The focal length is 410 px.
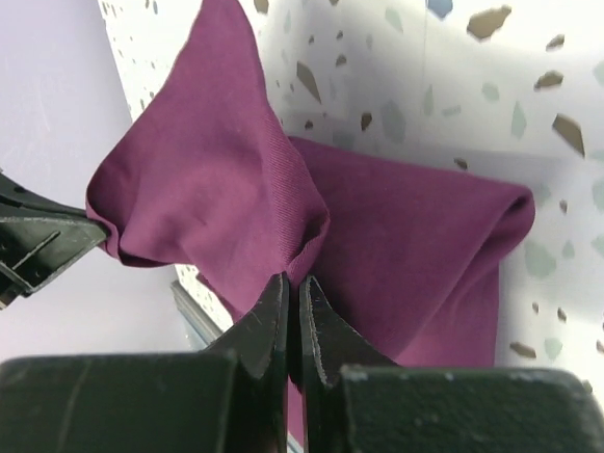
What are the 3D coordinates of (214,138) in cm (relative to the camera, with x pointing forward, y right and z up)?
(20.4, -4.4, 4.4)

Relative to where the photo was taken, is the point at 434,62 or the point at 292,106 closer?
the point at 434,62

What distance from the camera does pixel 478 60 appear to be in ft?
0.59

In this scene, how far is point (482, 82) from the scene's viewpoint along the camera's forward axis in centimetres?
18.1

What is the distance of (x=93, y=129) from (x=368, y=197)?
24.74 inches

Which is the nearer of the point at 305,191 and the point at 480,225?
the point at 305,191

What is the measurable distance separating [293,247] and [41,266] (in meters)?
0.26

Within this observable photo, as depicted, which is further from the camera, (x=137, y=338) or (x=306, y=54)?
(x=137, y=338)

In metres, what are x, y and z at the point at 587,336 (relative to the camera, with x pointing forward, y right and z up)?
(0.185, 0.131, -0.050)

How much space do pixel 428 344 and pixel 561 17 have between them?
14.8cm

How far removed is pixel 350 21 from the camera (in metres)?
0.23

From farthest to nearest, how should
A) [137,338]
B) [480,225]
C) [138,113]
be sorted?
[137,338] → [138,113] → [480,225]

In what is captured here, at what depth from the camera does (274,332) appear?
0.293ft

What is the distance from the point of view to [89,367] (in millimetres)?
33

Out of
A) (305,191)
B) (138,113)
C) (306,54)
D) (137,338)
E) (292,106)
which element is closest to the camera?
(305,191)

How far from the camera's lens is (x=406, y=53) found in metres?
0.21

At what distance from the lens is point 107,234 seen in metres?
0.29

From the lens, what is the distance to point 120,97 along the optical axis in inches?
26.90

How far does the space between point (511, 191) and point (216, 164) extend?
13.5 centimetres

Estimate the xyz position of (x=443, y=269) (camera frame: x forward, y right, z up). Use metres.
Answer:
(0.167, 0.058, -0.018)

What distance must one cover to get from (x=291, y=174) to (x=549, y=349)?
162mm

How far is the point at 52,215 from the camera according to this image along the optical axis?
0.29 m

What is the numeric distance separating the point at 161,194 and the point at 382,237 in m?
0.14
